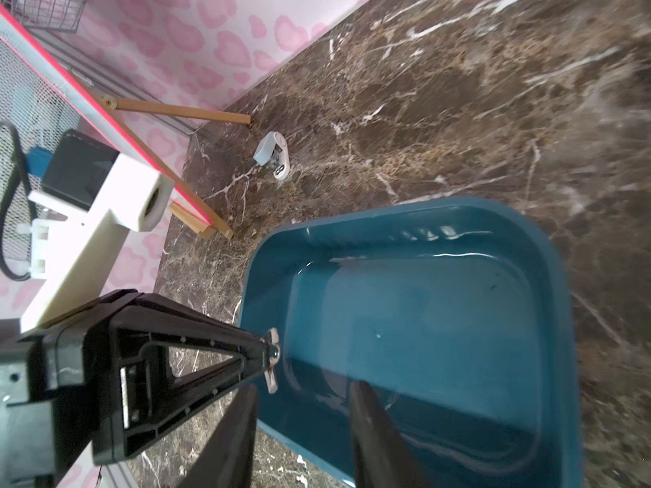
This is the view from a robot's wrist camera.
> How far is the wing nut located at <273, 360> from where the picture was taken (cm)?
16.1 centimetres from the camera.
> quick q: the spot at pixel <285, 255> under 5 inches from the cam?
No.
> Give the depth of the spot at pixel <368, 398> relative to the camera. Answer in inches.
It's about 3.4 inches away.
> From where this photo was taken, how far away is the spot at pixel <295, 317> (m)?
I'd estimate 0.306 metres.
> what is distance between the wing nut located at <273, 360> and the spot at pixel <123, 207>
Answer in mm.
That's roughly 111 millimetres.
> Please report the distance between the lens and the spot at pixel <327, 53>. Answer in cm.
Approximately 40.5 centimetres.
